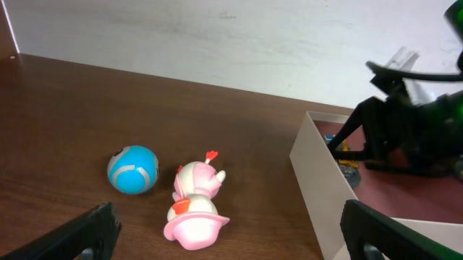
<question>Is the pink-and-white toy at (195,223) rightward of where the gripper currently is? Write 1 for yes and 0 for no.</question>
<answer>0</answer>
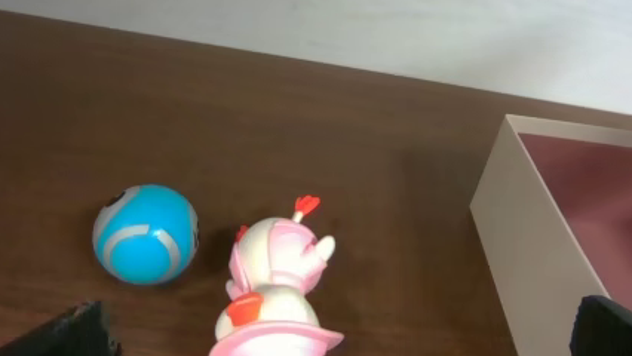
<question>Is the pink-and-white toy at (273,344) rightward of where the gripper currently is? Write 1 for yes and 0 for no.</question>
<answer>0</answer>
